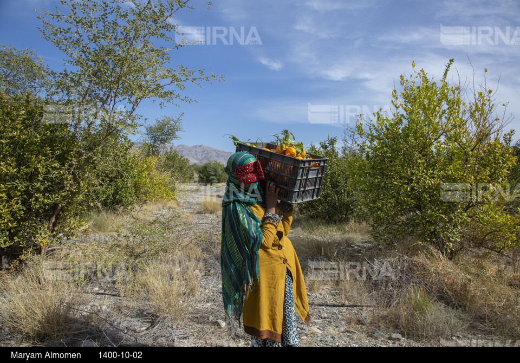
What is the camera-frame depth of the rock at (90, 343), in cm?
266.4
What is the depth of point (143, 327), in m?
2.99
